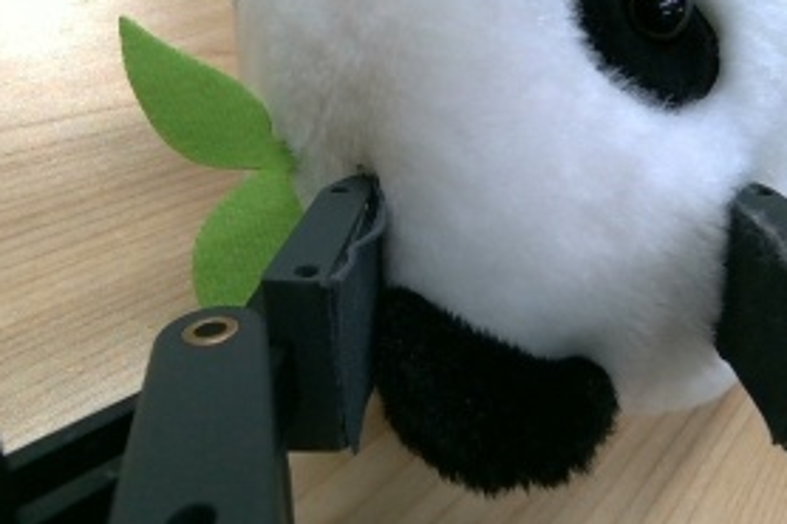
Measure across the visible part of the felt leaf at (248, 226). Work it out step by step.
True size: about 2.6 cm
Edge pixels: (202, 301), (283, 171)
Size in the image = sqrt((283 - 202)^2 + (301 - 171)^2) = 153 px
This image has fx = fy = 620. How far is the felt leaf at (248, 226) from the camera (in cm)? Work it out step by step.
Depth = focal length * true size / size in the image = 620 * 2.6 / 153 = 10.5 cm
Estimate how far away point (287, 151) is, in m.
0.109
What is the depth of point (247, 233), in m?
0.107
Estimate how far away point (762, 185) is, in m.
0.089
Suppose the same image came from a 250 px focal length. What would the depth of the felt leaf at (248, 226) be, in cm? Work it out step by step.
Depth = focal length * true size / size in the image = 250 * 2.6 / 153 = 4.2 cm
